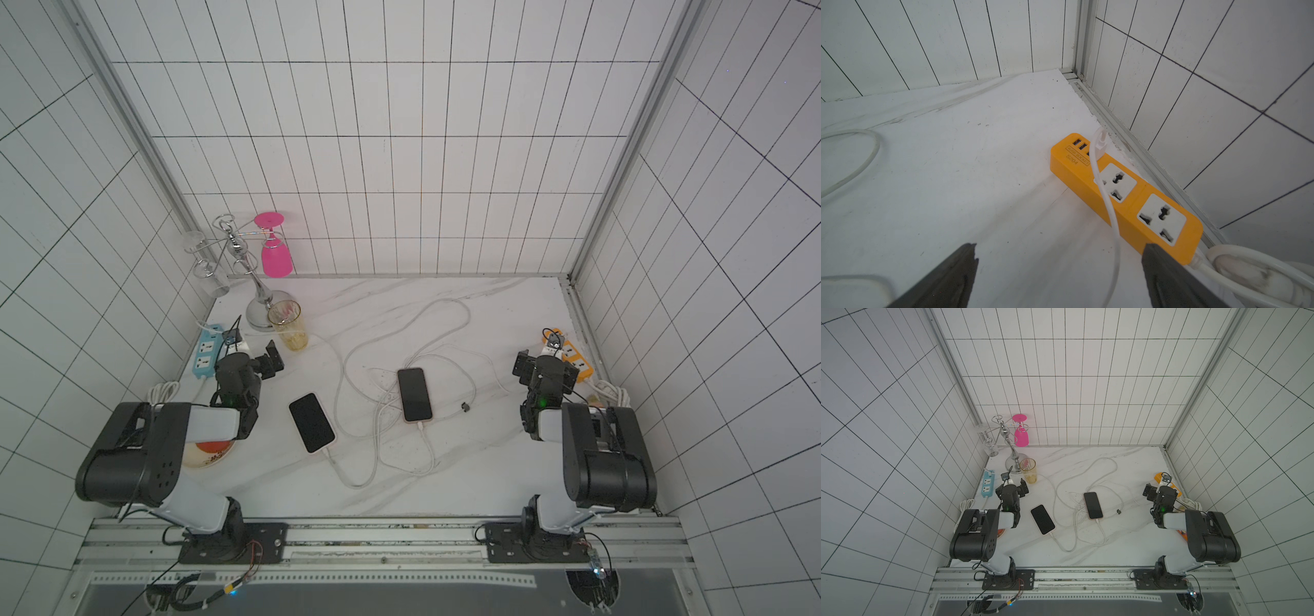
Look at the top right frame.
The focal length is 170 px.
<question>How far do the arm's fingertips sit from the orange power strip at 1122,197?
A: 19.4 centimeters B: 9.4 centimeters C: 81.8 centimeters D: 39.8 centimeters</question>
<answer>B</answer>
